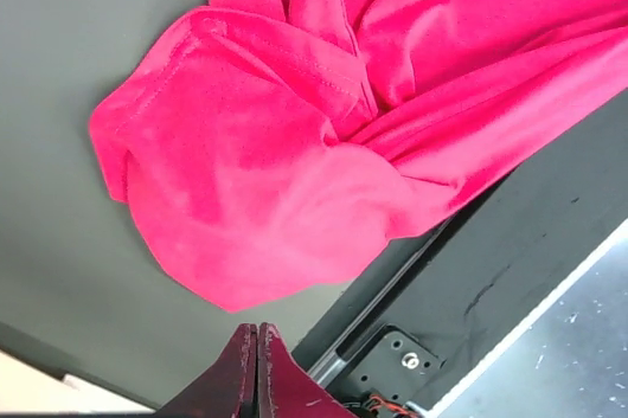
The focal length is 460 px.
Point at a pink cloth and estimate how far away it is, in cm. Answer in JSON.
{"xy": [294, 130], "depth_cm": 24.5}
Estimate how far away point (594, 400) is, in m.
0.46
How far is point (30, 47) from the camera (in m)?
0.25
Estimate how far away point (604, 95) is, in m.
0.29
